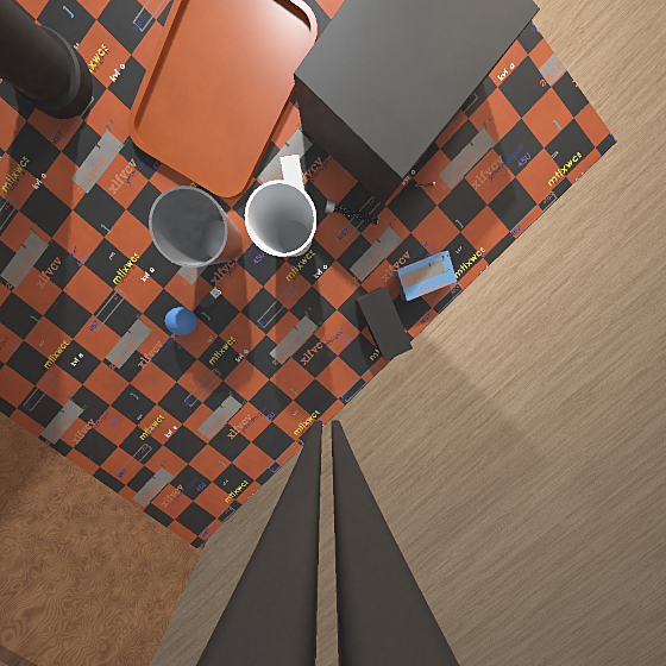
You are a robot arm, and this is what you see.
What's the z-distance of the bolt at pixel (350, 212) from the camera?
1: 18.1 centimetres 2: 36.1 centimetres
2
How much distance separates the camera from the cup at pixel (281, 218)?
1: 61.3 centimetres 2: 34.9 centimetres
2
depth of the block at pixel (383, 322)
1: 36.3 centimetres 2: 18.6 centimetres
1
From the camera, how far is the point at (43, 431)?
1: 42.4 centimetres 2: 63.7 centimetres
1
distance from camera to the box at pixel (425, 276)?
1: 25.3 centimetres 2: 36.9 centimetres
2
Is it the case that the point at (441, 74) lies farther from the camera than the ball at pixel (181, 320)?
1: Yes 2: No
2
